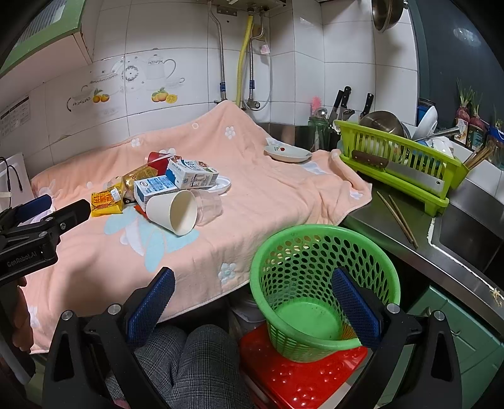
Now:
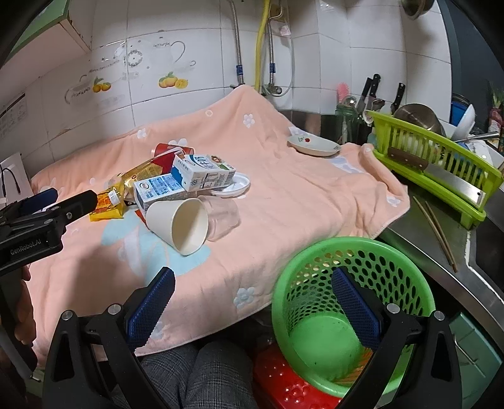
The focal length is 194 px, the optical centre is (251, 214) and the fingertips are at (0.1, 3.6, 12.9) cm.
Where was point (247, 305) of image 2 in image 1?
[230, 280]
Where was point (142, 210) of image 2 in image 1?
[142, 203]
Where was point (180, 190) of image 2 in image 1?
[174, 188]
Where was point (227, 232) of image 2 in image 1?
[212, 219]
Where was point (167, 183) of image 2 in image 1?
[163, 182]
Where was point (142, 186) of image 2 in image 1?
[142, 184]
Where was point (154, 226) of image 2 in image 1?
[153, 215]
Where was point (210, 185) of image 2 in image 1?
[197, 184]
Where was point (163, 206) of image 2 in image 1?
[161, 198]
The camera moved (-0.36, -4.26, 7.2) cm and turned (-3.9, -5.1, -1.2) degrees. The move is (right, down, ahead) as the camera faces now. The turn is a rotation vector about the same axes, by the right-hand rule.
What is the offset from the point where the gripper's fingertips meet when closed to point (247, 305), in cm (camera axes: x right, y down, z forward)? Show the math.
Match in image 1: (230, 280)
Lens distortion: too large to triangulate
Depth by eye ≈ 27.6 cm
Right of the camera ≈ -0.5 cm
Down from the camera ≈ 14.1 cm
From the fingertips = (right, down, depth) − fingertips = (-0.5, 14.1, 27.6) − (0.1, 3.6, 12.9) = (-0.6, 10.5, 14.7) cm
If I closed now, would that point be between the fingertips? no
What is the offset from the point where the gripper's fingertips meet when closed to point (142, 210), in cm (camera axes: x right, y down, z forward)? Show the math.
Match in image 1: (142, 203)
Lens distortion: significant, but it mostly cancels in the depth
Without the rotation = (142, 203) rotated by (3.9, 5.1, 1.2) degrees = (163, 188)
Parallax in y = 188 − 210 = -22 px
Pixels from centre = 188 − 214 = -26 px
Depth = (focal length × move down − pixels from centre × move ahead) / parallax = (194 × (-4.26) − (-26) × 7.2) / (-22) = (-826.44 − (-187.2)) / (-22) = -639.24 / (-22) = 29.1 cm
Right of the camera ≈ -18.3 cm
Down from the camera ≈ -0.7 cm
From the fingertips = (right, down, depth) − fingertips = (-18.3, -0.7, 29.1) − (0.1, 3.6, 12.9) = (-18.4, -4.3, 16.2) cm
If I closed now, would that point be between the fingertips? no
